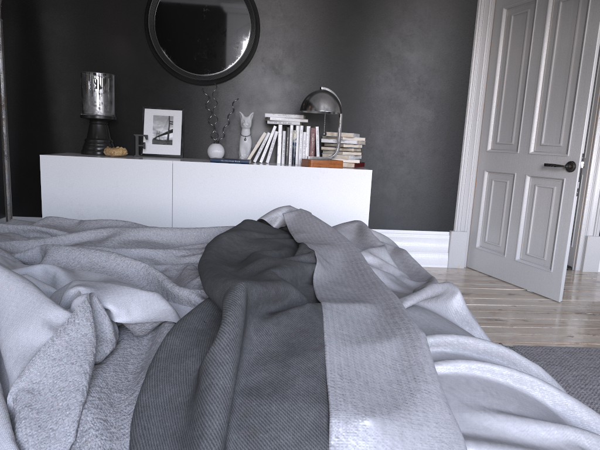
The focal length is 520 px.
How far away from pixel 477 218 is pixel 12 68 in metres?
4.10

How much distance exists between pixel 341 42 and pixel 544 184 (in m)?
1.98

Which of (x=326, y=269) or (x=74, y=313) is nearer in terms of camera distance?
(x=74, y=313)

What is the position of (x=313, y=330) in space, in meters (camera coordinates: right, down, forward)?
(0.03, 0.18, 0.99)

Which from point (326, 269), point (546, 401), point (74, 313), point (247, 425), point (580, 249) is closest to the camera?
point (247, 425)

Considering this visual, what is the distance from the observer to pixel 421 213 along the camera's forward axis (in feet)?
15.3

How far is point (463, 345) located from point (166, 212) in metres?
3.07

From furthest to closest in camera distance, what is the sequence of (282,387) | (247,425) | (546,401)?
1. (546,401)
2. (282,387)
3. (247,425)

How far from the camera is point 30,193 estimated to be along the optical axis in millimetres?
4352

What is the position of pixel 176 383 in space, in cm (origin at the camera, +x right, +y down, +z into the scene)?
(-20, 24, 85)

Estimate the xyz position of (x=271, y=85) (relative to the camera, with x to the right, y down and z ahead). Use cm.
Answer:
(-24, -125, 436)

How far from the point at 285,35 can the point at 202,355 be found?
3858 millimetres

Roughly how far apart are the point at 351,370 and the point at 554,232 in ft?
11.4

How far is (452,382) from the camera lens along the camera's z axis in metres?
0.95

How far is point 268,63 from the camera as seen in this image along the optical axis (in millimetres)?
4321

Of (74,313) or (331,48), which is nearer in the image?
(74,313)

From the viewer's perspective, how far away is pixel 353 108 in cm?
445

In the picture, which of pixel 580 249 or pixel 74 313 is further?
pixel 580 249

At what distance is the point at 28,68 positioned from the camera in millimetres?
4172

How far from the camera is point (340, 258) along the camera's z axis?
5.67 feet

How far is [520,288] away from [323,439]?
3794 mm

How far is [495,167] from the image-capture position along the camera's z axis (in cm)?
441

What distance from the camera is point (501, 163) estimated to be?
434 centimetres
